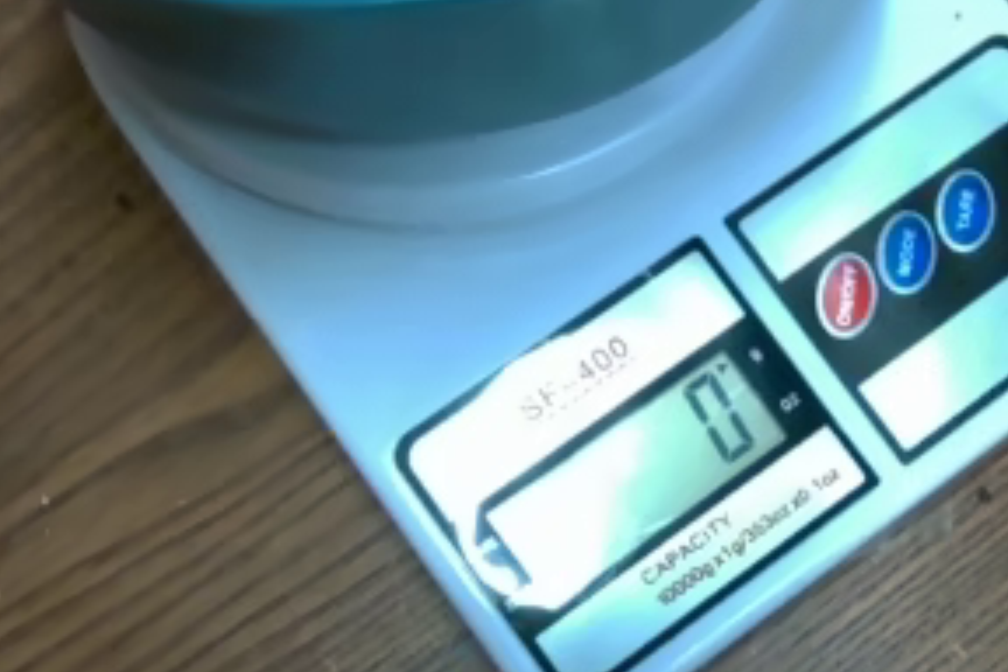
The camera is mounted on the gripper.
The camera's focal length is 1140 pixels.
Which way sideways should the scale at [666, 323] move so that it sits halfway across the photo horizontally?
left
Does the display measure under 4 centimetres across?
yep
Down or up in the picture: which way must the display go to end up at the scale at [666, 323]?
up
Give the horizontal direction the display has to move in to be centred in the image.
left
